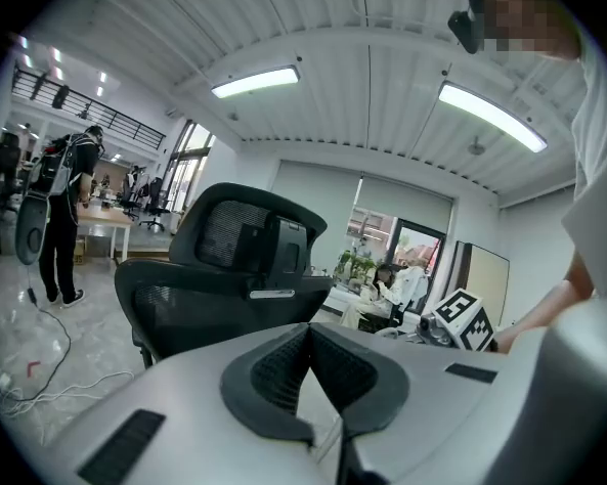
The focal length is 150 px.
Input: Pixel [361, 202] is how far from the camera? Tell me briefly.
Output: The z-distance from the camera to pixel [361, 202] is 2700 millimeters.
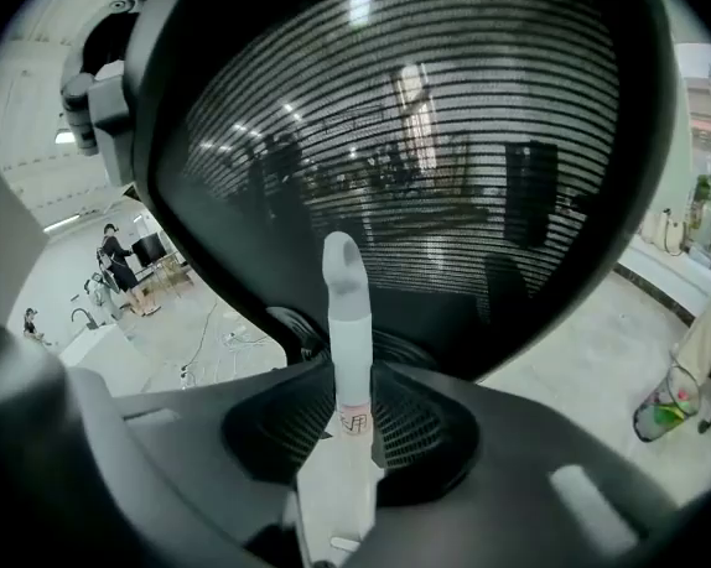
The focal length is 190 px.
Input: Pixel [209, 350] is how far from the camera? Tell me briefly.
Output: The z-distance from the camera to pixel [209, 350] is 1338 millimeters.
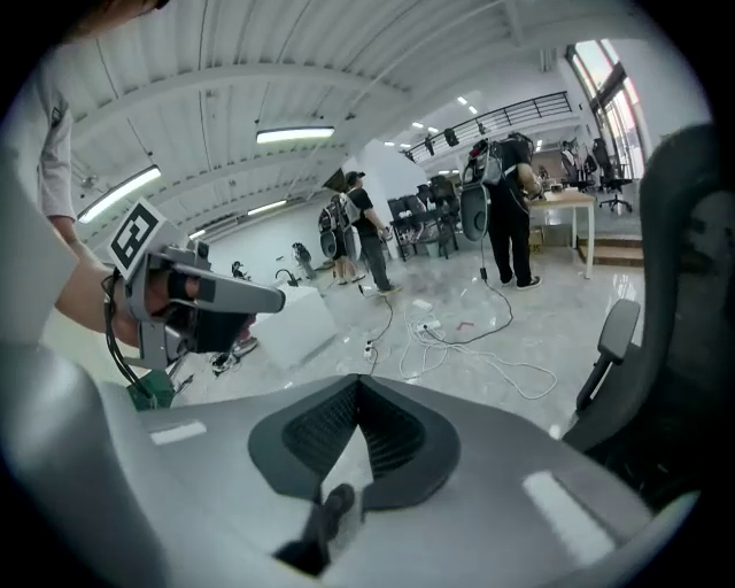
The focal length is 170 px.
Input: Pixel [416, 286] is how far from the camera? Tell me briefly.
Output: The z-distance from the camera to pixel [416, 286] is 2206 millimeters.
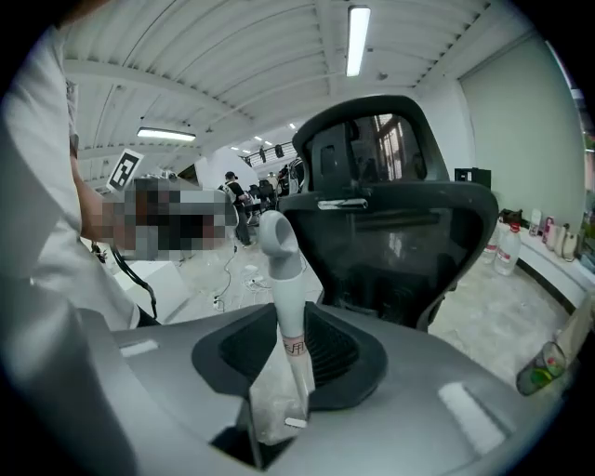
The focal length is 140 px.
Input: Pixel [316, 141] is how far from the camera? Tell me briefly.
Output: The z-distance from the camera to pixel [316, 141] is 204 millimeters.
